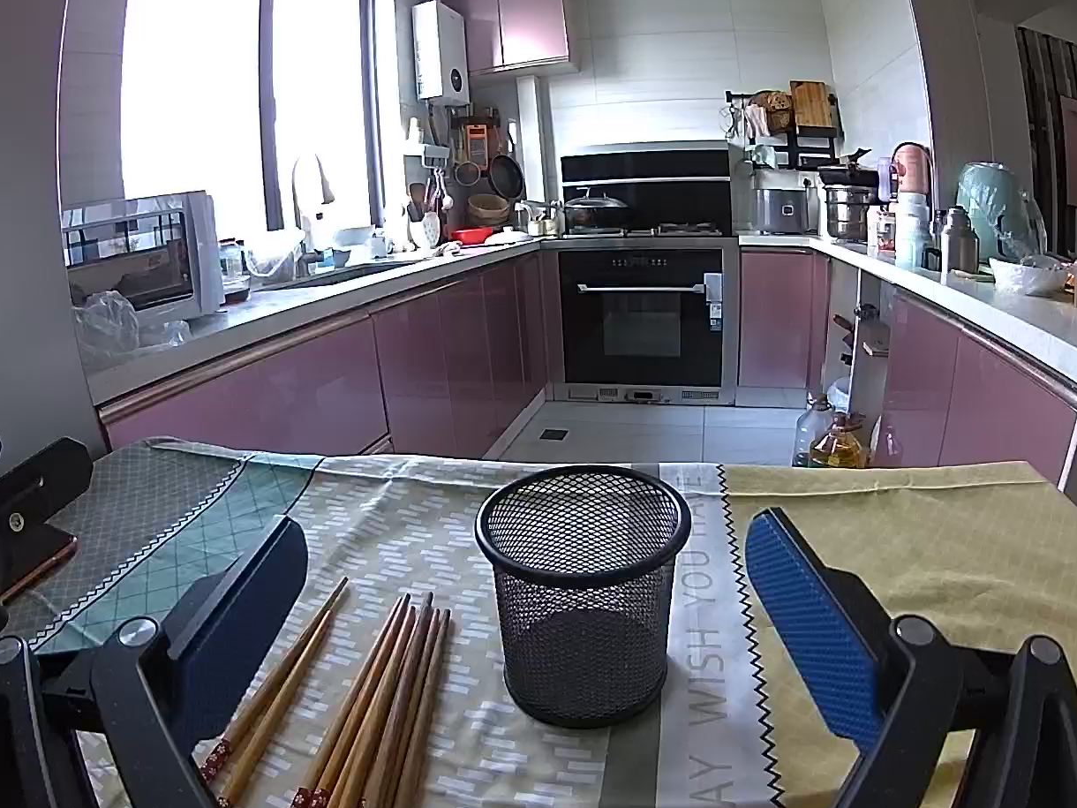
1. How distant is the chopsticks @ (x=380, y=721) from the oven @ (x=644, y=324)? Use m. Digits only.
2.340
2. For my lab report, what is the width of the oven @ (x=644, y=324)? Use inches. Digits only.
32.0
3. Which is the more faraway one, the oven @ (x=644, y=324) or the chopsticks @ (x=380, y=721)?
oven
